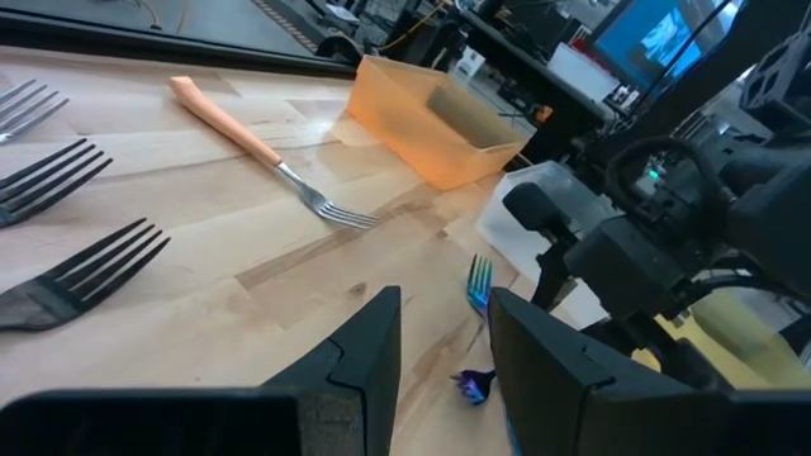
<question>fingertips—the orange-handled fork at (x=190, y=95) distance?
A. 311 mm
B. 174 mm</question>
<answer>A</answer>
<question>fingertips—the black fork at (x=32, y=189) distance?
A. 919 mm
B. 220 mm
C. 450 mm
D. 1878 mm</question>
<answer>B</answer>
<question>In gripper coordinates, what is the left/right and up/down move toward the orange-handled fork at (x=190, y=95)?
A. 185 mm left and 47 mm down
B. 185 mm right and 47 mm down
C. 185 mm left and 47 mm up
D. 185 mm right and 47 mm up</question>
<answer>C</answer>
